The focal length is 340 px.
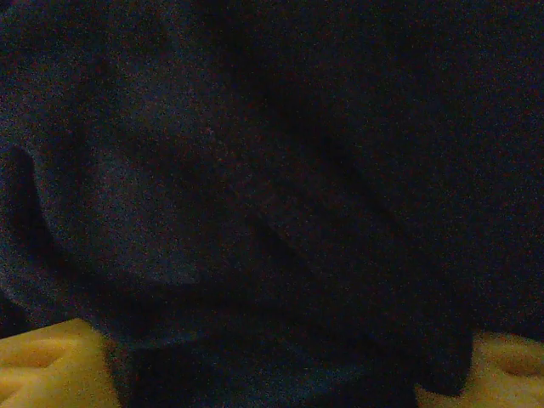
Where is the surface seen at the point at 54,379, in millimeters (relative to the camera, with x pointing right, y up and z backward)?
(-38, -31, -58)

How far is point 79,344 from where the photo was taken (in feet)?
0.23

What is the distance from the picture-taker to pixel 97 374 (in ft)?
0.22

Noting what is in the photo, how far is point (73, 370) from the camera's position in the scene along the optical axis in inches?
2.40

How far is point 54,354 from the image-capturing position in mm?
70

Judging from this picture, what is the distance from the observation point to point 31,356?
2.70 inches

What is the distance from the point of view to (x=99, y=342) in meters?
0.07

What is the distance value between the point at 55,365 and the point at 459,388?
0.249ft

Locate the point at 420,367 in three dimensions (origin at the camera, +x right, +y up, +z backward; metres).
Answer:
(0.047, -0.051, -0.104)

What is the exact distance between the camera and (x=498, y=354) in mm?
70

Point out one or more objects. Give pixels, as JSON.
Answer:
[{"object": "t-shirt", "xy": [255, 170]}]

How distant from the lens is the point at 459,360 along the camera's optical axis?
0.07m
